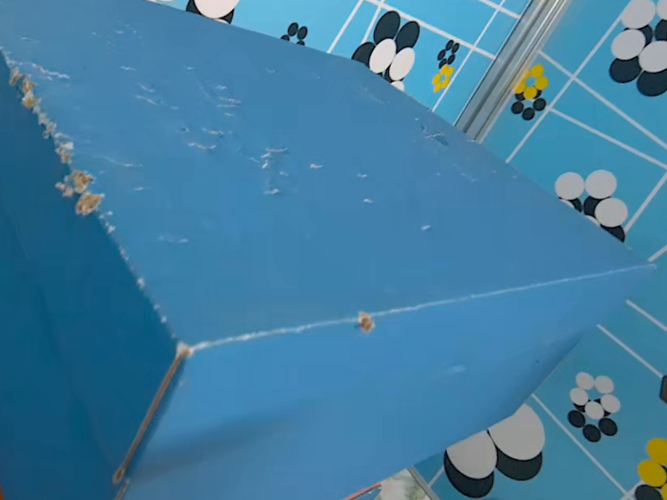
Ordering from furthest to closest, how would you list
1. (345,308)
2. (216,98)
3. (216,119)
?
(216,98)
(216,119)
(345,308)

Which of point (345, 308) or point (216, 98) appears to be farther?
point (216, 98)

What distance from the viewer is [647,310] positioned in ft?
2.624

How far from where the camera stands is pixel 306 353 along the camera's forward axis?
0.447 feet

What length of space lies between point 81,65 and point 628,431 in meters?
0.823

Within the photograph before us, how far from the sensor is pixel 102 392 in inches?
4.75

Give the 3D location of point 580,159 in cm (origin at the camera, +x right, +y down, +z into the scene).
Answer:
(31.5, -11.7, 83.7)

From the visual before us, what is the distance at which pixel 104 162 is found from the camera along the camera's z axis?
0.139m

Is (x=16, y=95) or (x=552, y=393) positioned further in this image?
(x=552, y=393)

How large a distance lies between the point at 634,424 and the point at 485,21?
20.72 inches

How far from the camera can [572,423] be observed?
85.6 cm

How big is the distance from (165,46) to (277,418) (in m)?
0.185

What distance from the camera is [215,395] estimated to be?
0.120 m

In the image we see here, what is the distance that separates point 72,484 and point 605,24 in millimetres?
855

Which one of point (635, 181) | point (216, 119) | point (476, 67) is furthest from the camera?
point (476, 67)

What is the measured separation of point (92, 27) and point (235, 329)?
0.177 meters

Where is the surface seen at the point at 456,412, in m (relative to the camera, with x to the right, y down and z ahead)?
(0.055, 0.073, 0.289)

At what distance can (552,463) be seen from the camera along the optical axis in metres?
0.873

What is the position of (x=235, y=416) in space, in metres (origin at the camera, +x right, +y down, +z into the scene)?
(-0.024, 0.038, 0.133)

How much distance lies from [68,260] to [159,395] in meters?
0.047

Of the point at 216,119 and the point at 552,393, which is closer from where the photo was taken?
the point at 216,119

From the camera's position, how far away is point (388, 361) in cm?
17.7

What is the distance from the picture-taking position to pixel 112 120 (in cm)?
16.2
